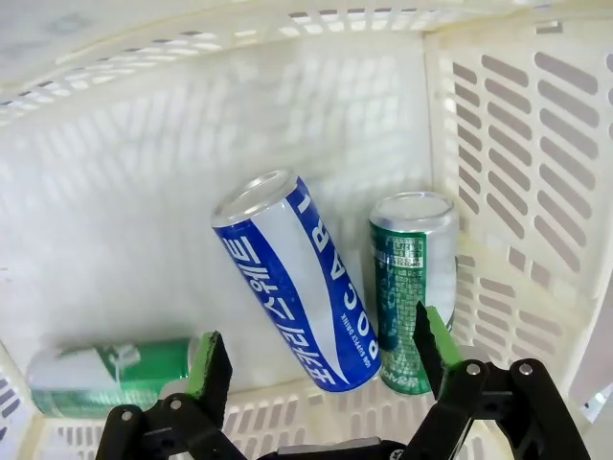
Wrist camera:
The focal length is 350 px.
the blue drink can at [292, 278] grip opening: 5 centimetres
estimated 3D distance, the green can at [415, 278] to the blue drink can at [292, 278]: 7 centimetres
